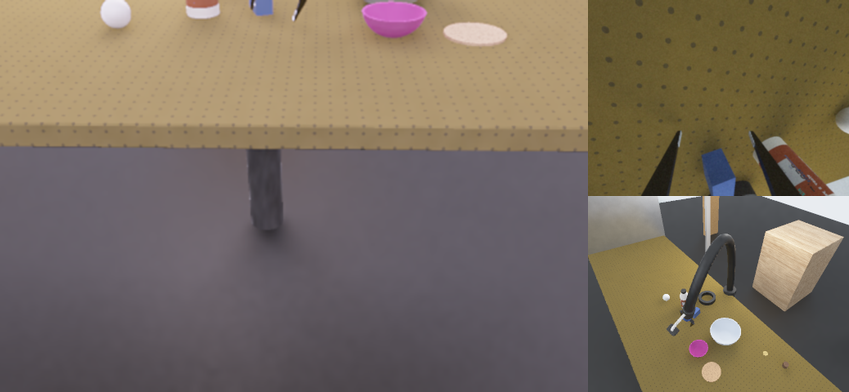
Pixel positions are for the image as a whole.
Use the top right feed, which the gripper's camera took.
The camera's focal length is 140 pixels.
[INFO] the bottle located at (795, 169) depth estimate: 18 centimeters
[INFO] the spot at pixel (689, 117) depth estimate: 13 centimeters
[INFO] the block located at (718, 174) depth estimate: 16 centimeters
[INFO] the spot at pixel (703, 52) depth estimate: 10 centimeters
